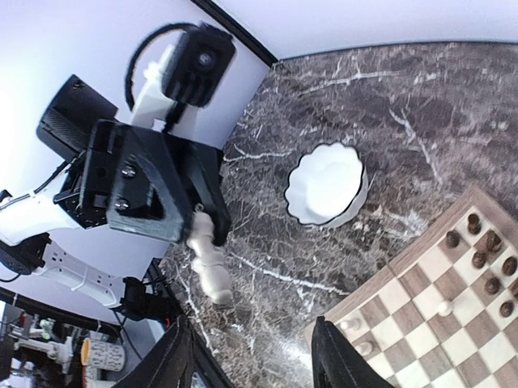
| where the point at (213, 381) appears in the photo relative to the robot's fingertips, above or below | below |
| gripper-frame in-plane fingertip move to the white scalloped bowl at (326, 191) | 11.8 cm to the right, 9.5 cm down |
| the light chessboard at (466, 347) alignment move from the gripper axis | 21.1 cm to the right, 12.9 cm down |
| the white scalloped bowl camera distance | 43.1 cm |
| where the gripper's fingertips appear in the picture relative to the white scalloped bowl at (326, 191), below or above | below |
